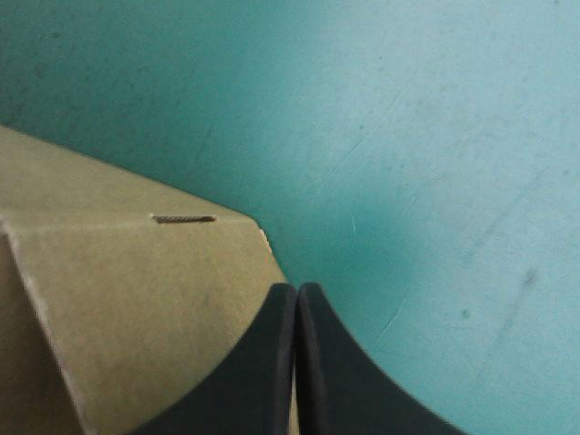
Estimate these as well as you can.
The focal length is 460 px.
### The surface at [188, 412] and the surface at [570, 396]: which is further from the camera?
surface at [570, 396]

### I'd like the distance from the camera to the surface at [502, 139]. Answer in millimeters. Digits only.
240

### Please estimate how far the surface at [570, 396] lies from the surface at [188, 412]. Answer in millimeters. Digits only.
248

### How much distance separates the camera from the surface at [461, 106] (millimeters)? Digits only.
242

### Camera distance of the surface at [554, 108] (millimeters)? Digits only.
234

